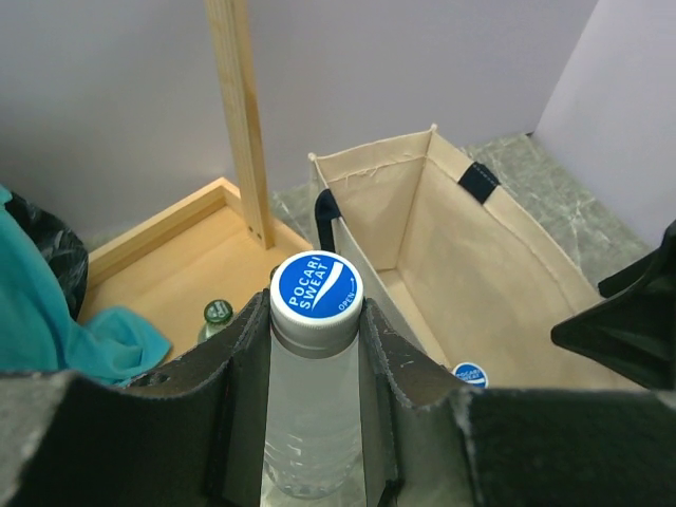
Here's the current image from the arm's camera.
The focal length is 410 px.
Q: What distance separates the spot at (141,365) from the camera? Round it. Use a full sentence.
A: The range from the camera to the spot at (141,365) is 20 inches.
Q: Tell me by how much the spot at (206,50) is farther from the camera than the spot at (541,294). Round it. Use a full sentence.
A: Taking the spot at (541,294) as the reference, the spot at (206,50) is farther away by 6 inches.
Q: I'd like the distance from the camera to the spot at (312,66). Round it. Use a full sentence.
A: From the lens, the spot at (312,66) is about 24 inches away.
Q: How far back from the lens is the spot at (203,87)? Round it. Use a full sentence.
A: In this image, the depth of the spot at (203,87) is roughly 22 inches.
